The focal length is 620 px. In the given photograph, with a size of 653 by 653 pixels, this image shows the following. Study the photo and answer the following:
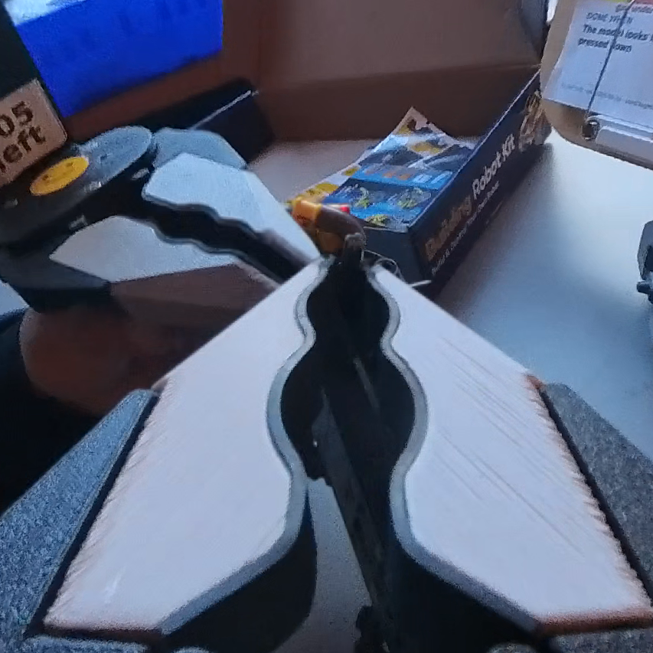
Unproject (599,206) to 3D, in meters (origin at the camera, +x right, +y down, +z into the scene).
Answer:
(0.187, -0.081, 0.410)

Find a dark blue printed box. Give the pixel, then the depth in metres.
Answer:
(447,210), 0.378 metres

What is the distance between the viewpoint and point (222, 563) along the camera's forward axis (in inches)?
2.74

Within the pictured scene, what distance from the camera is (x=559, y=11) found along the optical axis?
37.3cm

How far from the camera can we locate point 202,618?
6.5 cm

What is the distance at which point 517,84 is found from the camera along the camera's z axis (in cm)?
49.3

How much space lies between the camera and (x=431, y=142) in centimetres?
55.0

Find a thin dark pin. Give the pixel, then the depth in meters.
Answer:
(350,246), 0.138 meters

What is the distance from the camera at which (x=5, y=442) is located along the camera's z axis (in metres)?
0.32

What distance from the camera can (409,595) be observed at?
0.07m

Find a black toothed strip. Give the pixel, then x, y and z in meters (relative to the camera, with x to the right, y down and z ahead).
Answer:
[367,496], at (0.011, 0.040, 0.144)

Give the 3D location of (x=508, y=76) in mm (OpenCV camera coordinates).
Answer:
(150, -201, 493)

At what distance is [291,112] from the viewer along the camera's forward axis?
653 mm
